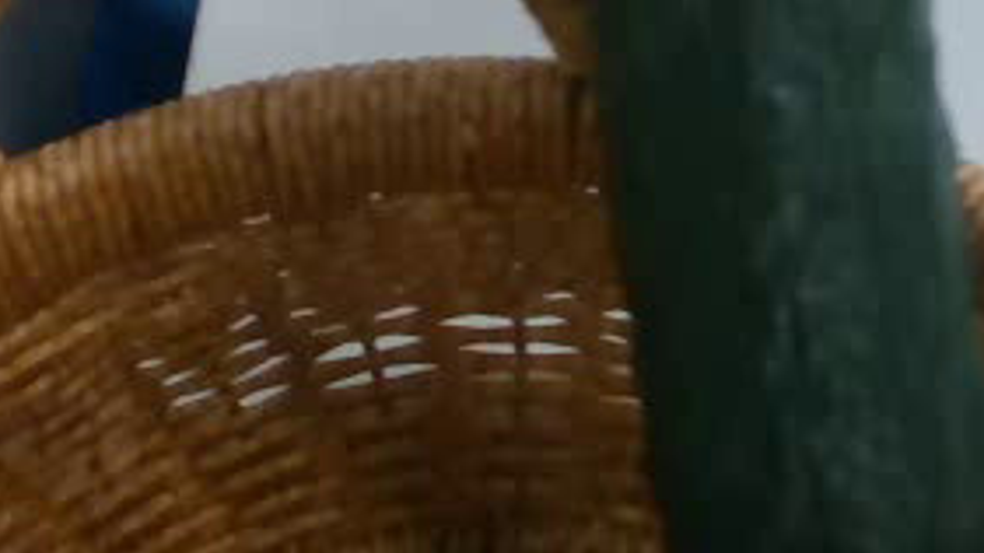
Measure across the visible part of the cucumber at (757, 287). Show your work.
True size: about 3.6 cm
Edges: (632, 308), (967, 253)
Size in the image = sqrt((967 - 632)^2 + (308 - 253)^2) = 339 px
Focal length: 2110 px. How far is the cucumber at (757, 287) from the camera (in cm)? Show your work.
Distance from the camera = focal length * true size / size in the image = 2110 * 3.6 / 339 = 22.4 cm
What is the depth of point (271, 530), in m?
0.319
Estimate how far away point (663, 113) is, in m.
0.222
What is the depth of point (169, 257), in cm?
28.6
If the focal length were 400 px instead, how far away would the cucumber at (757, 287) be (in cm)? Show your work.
Distance from the camera = focal length * true size / size in the image = 400 * 3.6 / 339 = 4.2 cm
